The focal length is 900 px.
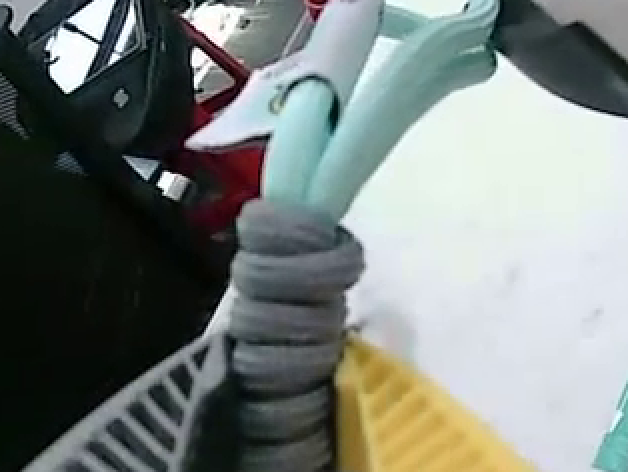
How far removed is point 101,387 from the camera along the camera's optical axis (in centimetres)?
82.3

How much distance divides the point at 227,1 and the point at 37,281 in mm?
1764

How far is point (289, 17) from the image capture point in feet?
7.37

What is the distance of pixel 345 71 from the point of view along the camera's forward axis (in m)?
0.13

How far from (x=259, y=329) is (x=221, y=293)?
0.79 m

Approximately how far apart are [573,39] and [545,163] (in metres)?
0.41

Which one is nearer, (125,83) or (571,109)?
(571,109)

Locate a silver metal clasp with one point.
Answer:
(277, 103)

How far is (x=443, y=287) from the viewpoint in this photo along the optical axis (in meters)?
0.53

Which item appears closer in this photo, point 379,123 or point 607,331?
point 379,123

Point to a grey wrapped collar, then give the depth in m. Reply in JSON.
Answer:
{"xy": [289, 321], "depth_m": 0.122}

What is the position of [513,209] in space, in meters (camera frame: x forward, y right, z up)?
(0.533, 0.118, 0.016)

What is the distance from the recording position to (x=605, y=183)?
1.655 ft

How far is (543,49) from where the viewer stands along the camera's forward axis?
5.88 inches

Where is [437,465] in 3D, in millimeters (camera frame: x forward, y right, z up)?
(104, 14, -26)

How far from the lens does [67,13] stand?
1.62 metres

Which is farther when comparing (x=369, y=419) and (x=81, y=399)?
(x=81, y=399)

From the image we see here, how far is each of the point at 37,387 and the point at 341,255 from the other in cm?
69.7

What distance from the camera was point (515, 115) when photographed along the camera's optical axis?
57.3cm
